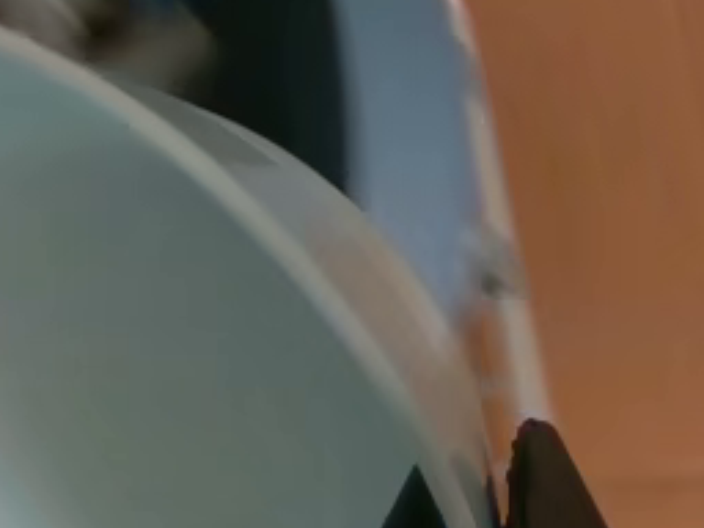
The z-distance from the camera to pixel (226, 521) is 5.4 in.
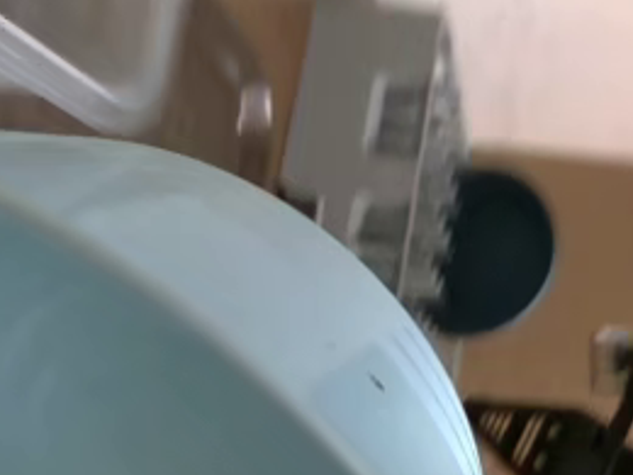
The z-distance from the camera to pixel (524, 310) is 31.9 in.
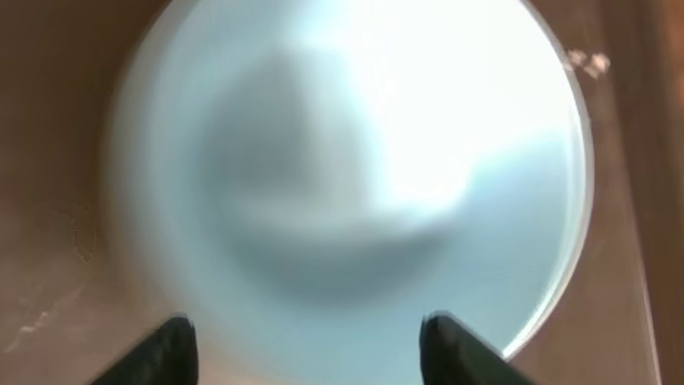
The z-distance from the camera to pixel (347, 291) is 6.5 in.
